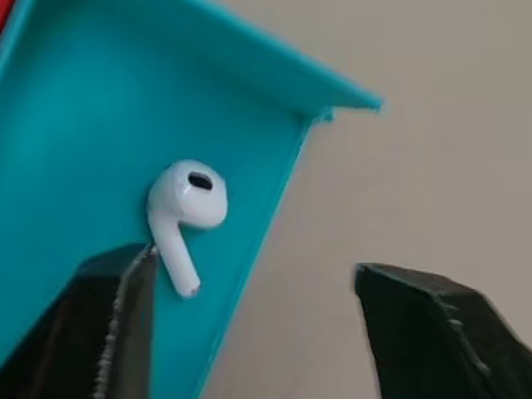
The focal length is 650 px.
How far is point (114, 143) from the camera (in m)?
0.148
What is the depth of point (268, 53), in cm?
13.6
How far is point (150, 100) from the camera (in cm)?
15.0
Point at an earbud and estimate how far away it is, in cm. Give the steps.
Position in the image: (188, 202)
Edges: (165, 264), (202, 165)
Apparent size = sqrt((202 - 165)^2 + (264 - 165)^2) = 106 px
Real size: about 2.4 cm
Distance from the camera = focal length * real size / apparent size = 650 * 2.4 / 106 = 14.7 cm
